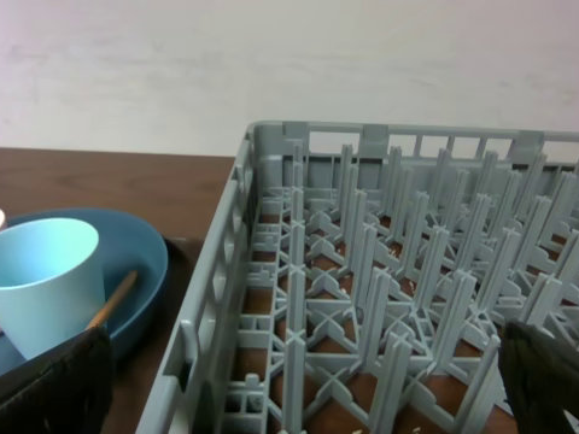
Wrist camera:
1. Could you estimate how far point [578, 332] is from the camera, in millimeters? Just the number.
302
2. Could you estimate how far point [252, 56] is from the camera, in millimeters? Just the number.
545
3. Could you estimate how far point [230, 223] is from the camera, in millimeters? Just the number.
293
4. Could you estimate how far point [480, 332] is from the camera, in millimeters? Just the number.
296
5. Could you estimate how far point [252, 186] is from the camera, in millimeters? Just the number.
413
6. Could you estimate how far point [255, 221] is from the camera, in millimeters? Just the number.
419
